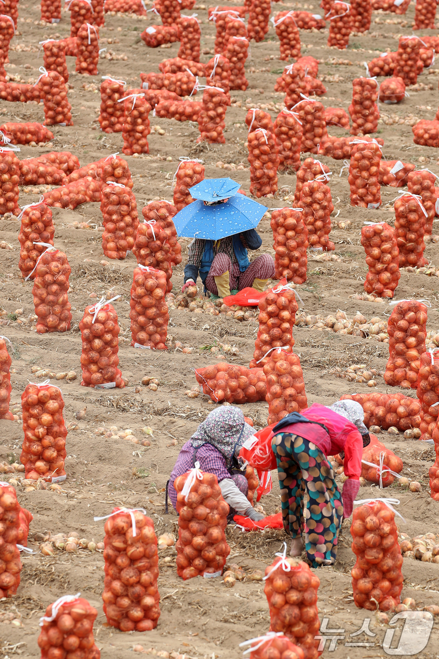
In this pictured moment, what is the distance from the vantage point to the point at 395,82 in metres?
21.4

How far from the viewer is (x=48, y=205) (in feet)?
54.5

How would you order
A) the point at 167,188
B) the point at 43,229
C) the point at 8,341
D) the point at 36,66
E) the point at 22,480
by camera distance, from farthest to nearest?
the point at 36,66 > the point at 167,188 > the point at 43,229 > the point at 8,341 > the point at 22,480

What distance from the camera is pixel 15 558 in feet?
22.2

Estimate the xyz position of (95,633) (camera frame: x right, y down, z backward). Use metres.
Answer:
(-0.49, 1.20, -6.29)

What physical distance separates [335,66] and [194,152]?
5594mm

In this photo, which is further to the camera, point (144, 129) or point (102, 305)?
point (144, 129)

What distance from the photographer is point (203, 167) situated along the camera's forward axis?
15563 millimetres

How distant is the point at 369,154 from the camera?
1574 cm

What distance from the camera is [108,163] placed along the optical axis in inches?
592

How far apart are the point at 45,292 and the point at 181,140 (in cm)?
787

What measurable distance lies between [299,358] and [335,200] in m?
5.37

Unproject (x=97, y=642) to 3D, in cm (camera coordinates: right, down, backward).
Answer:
(-47, 120, -613)

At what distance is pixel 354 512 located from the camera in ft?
21.7

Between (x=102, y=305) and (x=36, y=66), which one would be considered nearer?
(x=102, y=305)

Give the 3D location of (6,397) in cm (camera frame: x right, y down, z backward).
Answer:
(-129, 41, -968)

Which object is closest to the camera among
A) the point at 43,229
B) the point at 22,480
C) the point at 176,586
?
the point at 176,586

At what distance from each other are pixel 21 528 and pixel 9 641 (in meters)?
1.15

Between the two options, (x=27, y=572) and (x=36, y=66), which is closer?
(x=27, y=572)

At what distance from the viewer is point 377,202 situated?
1624 centimetres

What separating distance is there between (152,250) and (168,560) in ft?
20.1

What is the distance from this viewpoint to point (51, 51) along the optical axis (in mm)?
21594

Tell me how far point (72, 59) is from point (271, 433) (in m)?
18.1
